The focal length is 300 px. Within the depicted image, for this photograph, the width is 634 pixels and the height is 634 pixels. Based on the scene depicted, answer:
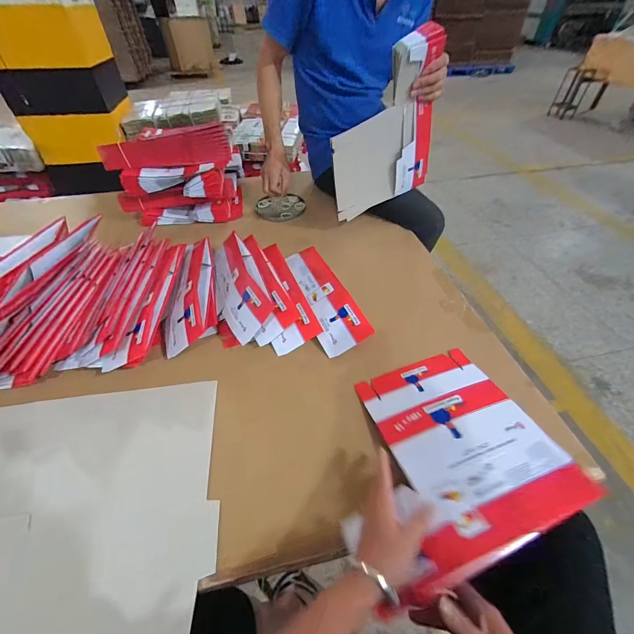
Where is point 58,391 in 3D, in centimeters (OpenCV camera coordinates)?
(-46.7, 13.5, 54.8)

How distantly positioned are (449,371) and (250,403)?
376 mm

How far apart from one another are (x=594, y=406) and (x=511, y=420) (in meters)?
1.143

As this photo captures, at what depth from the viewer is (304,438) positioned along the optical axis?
1.697 feet

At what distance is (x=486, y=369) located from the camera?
0.626 metres

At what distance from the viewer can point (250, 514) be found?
17.29 inches

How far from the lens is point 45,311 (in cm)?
58.8

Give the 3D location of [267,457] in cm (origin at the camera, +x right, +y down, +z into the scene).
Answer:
(-8.2, 23.0, 49.8)

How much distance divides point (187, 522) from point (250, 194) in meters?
0.987

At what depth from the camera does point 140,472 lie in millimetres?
447

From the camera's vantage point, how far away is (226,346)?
629mm

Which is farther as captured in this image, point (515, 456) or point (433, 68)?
point (433, 68)

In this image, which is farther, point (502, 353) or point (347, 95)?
point (347, 95)

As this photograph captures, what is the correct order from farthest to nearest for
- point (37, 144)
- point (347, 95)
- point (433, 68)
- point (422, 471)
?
point (37, 144) > point (347, 95) > point (433, 68) > point (422, 471)

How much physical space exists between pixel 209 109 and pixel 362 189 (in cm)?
126.7

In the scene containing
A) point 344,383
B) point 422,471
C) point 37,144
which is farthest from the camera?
point 37,144

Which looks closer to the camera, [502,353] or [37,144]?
[502,353]

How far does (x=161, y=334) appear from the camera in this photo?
0.645 meters

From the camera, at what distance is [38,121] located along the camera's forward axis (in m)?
1.372

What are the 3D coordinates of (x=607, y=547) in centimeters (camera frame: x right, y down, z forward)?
(90.2, 71.6, 94.0)

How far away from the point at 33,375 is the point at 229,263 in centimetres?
41.2

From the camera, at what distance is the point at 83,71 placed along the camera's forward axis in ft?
4.393

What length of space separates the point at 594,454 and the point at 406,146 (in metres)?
1.222
